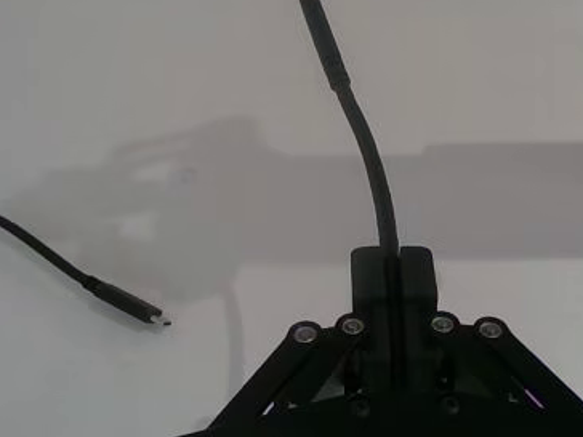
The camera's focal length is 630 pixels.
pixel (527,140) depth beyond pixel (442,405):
0.192 metres
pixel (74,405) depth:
0.269 metres
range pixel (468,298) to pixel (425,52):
0.150 metres
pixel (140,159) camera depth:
0.331 metres
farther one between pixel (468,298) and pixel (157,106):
Pixel (157,106)
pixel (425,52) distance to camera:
0.346 metres
